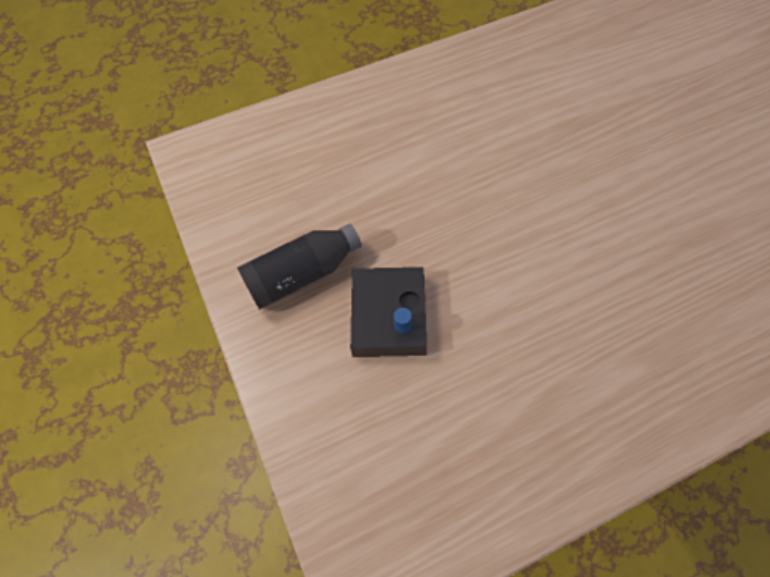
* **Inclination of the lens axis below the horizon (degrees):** 61
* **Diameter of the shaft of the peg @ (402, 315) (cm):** 1.8
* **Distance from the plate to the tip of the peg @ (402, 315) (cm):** 2.3
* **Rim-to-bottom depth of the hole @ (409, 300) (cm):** 0.7
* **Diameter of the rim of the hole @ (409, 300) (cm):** 2.2
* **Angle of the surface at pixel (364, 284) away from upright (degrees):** 90
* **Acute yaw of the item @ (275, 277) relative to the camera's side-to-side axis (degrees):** 30
